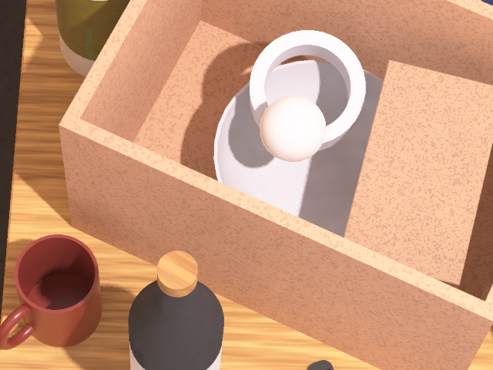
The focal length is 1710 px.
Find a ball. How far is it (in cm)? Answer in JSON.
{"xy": [293, 129], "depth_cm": 143.1}
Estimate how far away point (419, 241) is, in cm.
141.1
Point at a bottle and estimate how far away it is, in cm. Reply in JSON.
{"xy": [176, 320], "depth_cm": 129.8}
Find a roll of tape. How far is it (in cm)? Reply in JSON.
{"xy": [321, 49], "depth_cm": 150.7}
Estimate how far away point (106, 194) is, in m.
1.464
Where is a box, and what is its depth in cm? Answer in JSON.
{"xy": [424, 170], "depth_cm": 143.0}
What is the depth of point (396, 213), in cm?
141.9
